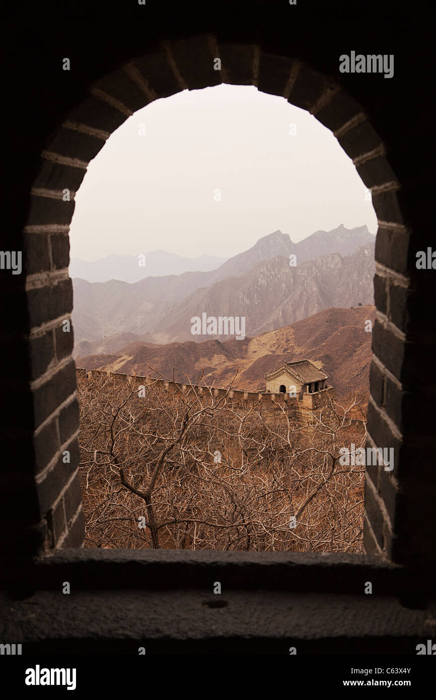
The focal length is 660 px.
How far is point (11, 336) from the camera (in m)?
1.350
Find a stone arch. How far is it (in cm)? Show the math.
Pixel: (55, 278)
Endpoints: (180, 39), (369, 551)
Apparent span = √((369 − 180)² + (551 − 39)²) = 546 px
Real span ≈ 115.4 cm
Distance = focal length × real span ÷ apparent span = 660 × 115.4 ÷ 546 = 139.5 cm
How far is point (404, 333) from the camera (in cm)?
131.4
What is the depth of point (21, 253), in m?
1.333
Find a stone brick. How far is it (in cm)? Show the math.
Pixel: (58, 477)
Endpoints: (41, 511), (77, 441)
Apparent span = √((77 − 41)² + (511 − 441)²) = 79 px
Real span ≈ 17.3 cm
Distance = focal length × real span ÷ apparent span = 660 × 17.3 ÷ 79 = 144.5 cm
